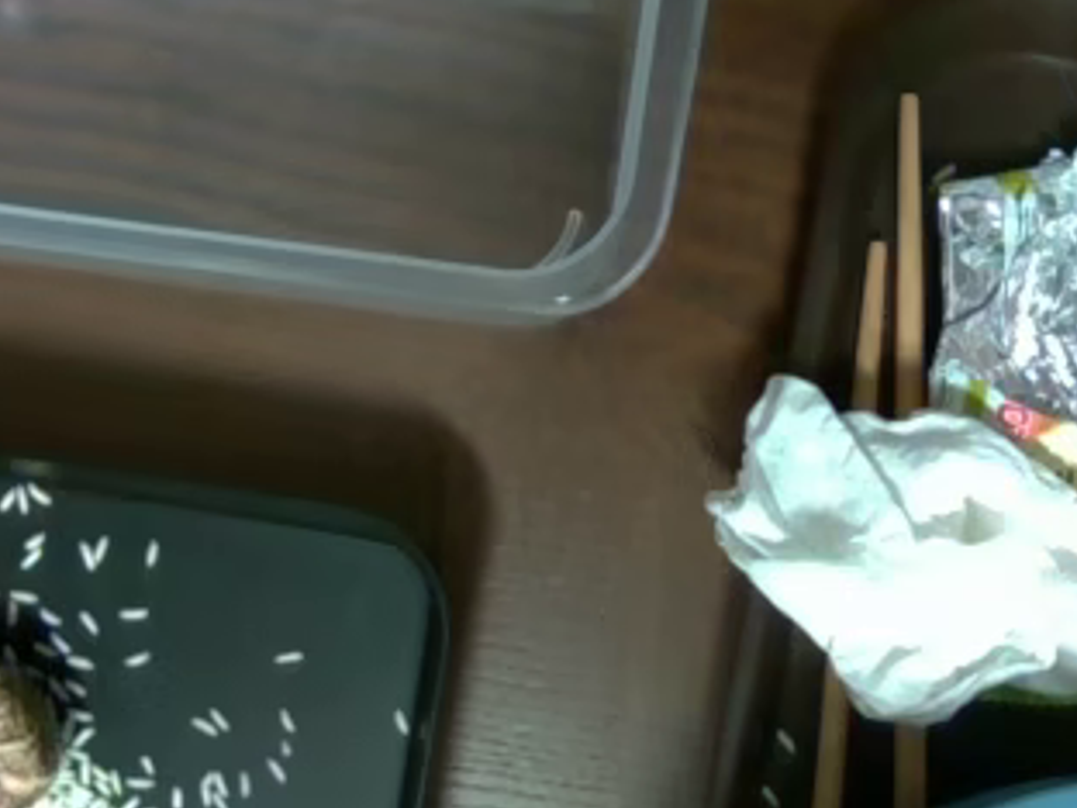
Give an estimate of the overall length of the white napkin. approximately 10 centimeters
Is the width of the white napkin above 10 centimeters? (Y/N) N
